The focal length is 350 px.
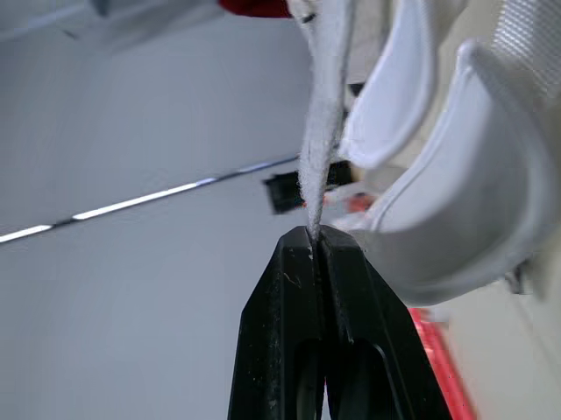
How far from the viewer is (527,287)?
0.580 ft

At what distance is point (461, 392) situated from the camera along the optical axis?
320 mm

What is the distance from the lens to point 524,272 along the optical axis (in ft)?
0.573

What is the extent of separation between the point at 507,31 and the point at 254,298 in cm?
16.1

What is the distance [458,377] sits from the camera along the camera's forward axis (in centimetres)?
32.6

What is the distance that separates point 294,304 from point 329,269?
0.013 metres

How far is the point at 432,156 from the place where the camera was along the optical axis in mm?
140

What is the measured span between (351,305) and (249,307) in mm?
19

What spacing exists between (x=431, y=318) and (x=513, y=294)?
17.5 centimetres

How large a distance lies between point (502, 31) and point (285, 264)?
153 mm

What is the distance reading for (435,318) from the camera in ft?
1.159

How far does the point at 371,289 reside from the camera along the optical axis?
66mm

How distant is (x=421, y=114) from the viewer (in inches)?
5.34

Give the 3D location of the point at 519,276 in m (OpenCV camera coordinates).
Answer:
(0.127, 0.035, 0.183)

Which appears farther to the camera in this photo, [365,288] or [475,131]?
[475,131]

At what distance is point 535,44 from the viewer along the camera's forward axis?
132 mm

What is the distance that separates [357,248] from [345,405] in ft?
0.101

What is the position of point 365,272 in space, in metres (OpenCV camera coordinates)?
(0.017, 0.012, 0.069)

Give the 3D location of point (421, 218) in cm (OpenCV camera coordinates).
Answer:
(5.3, 0.3, 13.0)
